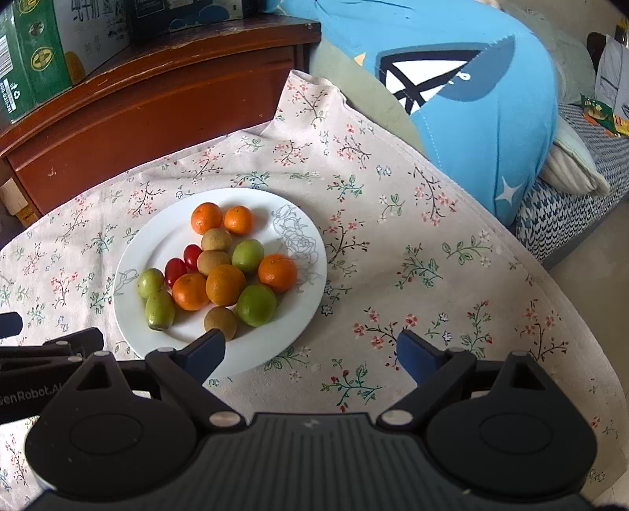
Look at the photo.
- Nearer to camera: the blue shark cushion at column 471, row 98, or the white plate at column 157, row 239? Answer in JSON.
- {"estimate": "blue shark cushion"}
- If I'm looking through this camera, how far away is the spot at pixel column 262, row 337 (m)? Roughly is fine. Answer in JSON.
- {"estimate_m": 0.21}
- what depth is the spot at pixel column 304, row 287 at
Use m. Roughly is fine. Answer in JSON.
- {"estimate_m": 0.24}
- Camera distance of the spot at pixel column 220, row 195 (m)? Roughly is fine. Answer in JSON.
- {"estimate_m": 0.30}
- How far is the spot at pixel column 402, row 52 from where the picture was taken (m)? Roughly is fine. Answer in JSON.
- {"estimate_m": 0.19}
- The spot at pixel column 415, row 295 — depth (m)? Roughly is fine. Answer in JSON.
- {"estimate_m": 0.24}
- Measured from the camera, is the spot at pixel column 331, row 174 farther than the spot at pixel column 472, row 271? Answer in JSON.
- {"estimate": true}
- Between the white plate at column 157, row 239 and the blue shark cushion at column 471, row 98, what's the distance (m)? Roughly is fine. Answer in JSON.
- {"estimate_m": 0.31}
